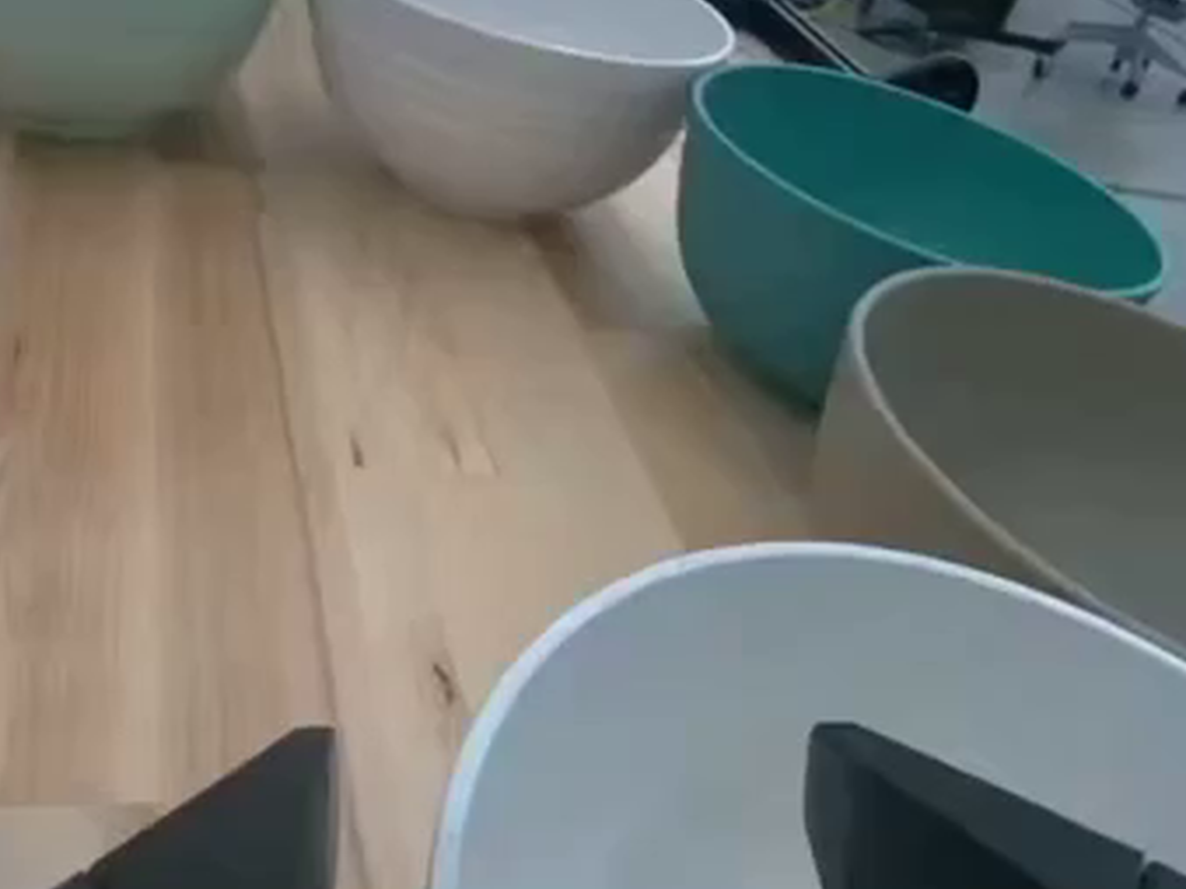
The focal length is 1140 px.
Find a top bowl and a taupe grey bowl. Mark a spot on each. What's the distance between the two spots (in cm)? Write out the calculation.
Top bowl: at (512, 50), depth ≈ 33.1 cm
Taupe grey bowl: at (1065, 446), depth ≈ 28.8 cm
Difference in the image plane ≈ 18.4 cm
Depth difference = 33.1 − 28.8 = 4.3 cm
Straight-line distance = √(difference in the image plane² + depth difference²) = √(18.4² + 4.3²) = 18.9 cm
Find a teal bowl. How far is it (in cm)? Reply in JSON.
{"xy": [855, 183], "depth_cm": 40.2}
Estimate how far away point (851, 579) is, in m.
0.169
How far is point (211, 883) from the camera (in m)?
0.072
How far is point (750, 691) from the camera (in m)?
0.171
